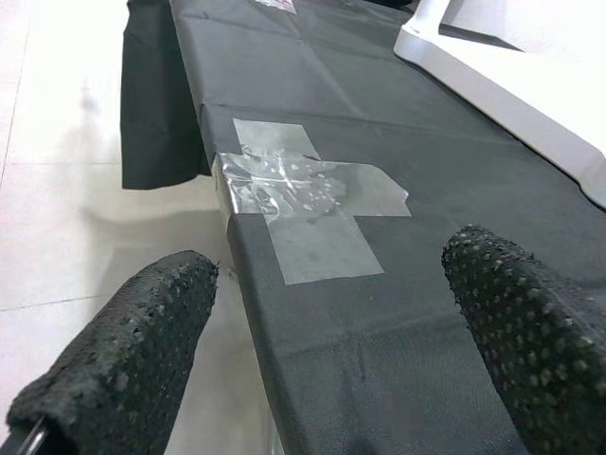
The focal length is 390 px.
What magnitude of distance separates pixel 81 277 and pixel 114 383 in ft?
3.341

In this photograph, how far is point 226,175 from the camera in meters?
0.253

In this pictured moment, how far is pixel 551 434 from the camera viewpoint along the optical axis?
6.4 centimetres

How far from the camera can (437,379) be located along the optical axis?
184mm

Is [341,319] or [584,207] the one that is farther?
[584,207]

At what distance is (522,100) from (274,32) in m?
0.326

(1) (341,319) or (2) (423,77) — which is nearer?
(1) (341,319)

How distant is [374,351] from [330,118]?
0.233 meters

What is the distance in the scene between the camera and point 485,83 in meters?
0.493

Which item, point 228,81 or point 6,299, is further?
point 6,299

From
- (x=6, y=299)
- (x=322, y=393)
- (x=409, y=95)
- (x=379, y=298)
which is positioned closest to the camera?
(x=322, y=393)

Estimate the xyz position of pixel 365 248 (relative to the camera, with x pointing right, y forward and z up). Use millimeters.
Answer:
(36, 239, -13)

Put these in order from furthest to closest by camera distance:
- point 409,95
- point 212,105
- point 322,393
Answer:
1. point 409,95
2. point 212,105
3. point 322,393

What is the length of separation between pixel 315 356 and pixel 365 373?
0.078ft

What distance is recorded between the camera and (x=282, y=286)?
0.200m

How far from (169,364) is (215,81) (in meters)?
0.324

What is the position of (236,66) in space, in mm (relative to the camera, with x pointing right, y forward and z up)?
(-72, 390, 162)

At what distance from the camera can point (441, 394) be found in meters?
0.178

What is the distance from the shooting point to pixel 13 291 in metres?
0.859

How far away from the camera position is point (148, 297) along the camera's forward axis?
0.073 meters

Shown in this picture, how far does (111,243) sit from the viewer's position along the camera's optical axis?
103.2cm

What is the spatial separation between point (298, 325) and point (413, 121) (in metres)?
0.300

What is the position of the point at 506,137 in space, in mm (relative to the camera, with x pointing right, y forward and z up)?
(243, 471, 109)
